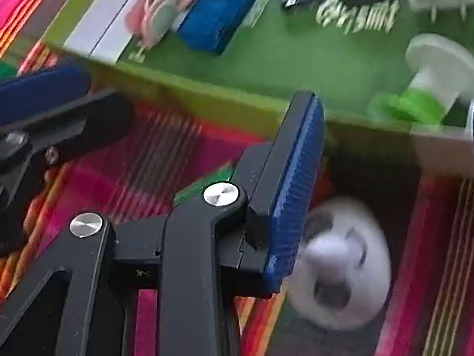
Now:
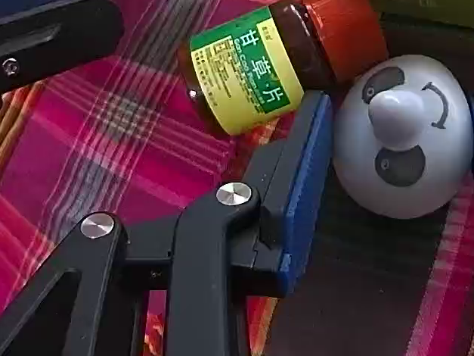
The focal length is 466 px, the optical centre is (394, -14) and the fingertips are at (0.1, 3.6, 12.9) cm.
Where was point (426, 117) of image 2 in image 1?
[348, 260]
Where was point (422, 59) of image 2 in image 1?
[354, 203]
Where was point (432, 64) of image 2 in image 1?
[360, 209]
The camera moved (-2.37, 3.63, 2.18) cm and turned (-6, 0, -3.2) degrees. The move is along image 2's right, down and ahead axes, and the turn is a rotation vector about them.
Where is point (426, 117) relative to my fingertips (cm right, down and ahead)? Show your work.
Match in image 1: (348, 260)
Lens distortion: too large to triangulate
Estimated depth ≈ 10.6 cm
Right of the camera = (x - centre x) × depth / focal length = (426 - 394) × 10.6 / 466 = 0.7 cm
Down from the camera = (y - centre y) × depth / focal length = (117 - (-14)) × 10.6 / 466 = 3.0 cm
Offset = (right, down, depth) - fingertips = (0.7, 3.0, 10.6) - (0.1, 3.6, 12.9) = (0.6, -0.6, -2.3) cm
Between the fingers? maybe
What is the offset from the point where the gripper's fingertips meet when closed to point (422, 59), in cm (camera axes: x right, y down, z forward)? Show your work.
Match in image 1: (354, 203)
Lens distortion: too large to triangulate
Estimated depth ≈ 12.2 cm
Right of the camera = (x - centre x) × depth / focal length = (422 - 394) × 12.2 / 466 = 0.7 cm
Down from the camera = (y - centre y) × depth / focal length = (59 - (-14)) × 12.2 / 466 = 1.9 cm
Offset = (right, down, depth) - fingertips = (0.7, 1.9, 12.2) - (0.1, 3.6, 12.9) = (0.6, -1.7, -0.7) cm
Between the fingers? no
